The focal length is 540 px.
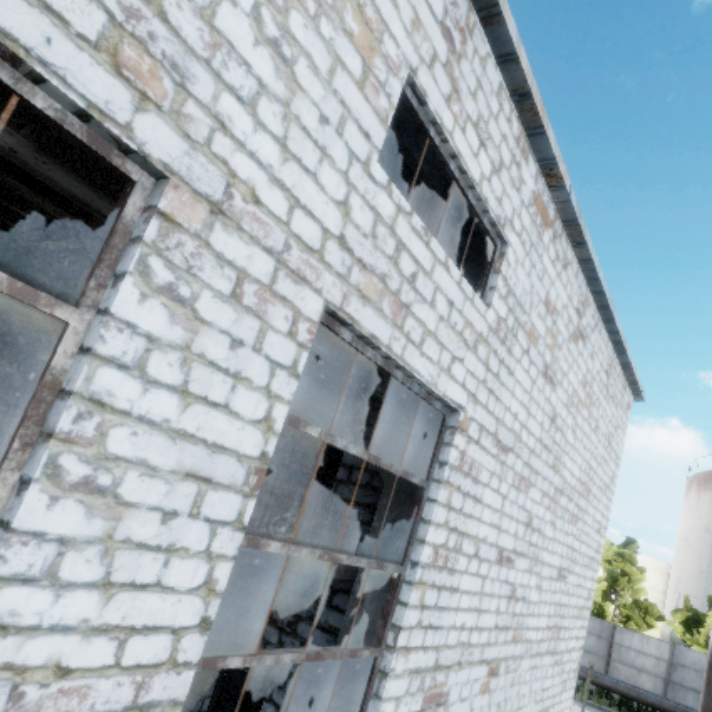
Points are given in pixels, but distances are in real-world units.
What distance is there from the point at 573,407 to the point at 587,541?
4.31 meters

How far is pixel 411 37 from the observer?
5.43m

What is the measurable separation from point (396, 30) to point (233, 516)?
4.57 meters

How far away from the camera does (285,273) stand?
4.36 meters

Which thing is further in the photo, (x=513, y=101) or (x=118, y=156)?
(x=513, y=101)

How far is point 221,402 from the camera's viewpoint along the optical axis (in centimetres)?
396

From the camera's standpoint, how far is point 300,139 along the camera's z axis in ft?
14.5

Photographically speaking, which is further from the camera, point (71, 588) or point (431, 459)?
point (431, 459)

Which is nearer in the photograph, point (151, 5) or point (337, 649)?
point (151, 5)

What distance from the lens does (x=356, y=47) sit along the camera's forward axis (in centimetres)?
483

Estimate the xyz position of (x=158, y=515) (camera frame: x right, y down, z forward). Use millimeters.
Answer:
(-1288, 1067, 3620)

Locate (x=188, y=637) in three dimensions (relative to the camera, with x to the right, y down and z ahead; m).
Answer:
(-1.19, 2.04, 3.84)

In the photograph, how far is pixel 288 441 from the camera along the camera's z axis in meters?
9.45

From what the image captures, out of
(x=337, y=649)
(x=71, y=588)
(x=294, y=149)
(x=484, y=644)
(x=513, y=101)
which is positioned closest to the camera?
(x=71, y=588)

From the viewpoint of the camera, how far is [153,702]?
12.0 feet

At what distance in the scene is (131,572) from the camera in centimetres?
349

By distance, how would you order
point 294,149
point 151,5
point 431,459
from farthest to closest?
point 431,459
point 294,149
point 151,5

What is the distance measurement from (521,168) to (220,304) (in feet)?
18.1

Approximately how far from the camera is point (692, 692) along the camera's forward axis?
2404cm

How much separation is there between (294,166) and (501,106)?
3.97m

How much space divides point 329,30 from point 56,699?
199 inches

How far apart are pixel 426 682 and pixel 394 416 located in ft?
11.9

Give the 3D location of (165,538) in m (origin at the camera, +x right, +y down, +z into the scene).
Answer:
(-1.27, 1.24, 3.66)
